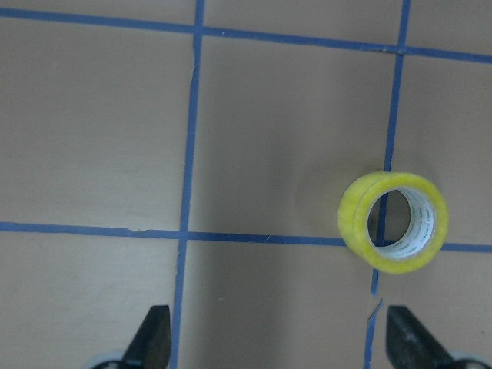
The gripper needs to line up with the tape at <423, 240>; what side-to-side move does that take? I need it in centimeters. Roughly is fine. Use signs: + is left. -19
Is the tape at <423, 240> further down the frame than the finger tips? no
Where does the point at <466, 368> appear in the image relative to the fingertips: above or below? below
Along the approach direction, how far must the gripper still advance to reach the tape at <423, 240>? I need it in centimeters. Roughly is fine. 24
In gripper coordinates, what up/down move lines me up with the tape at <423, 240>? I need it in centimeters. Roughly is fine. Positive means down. 3
